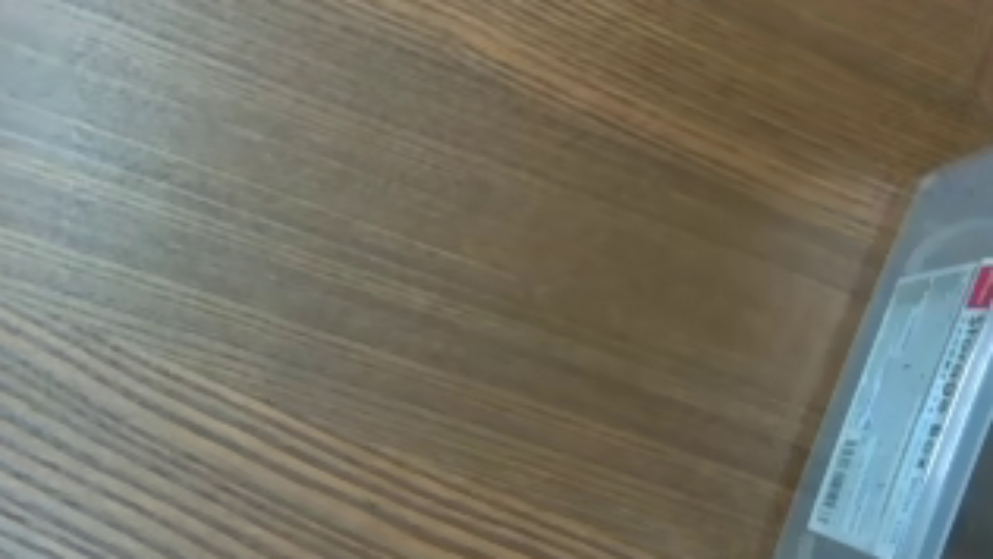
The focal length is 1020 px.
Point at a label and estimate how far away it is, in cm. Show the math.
Pixel: (934, 315)
Edge pixels: (851, 543), (953, 269)
Size in pixels = √((953 − 851)² + (543 − 269)²) = 292 px
True size ≈ 7.7 cm
Distance = focal length × true size ÷ size in pixels = 1020 × 7.7 ÷ 292 = 26.9 cm
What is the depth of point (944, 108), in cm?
32.8
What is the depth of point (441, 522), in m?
0.320
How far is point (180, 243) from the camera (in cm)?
30.9
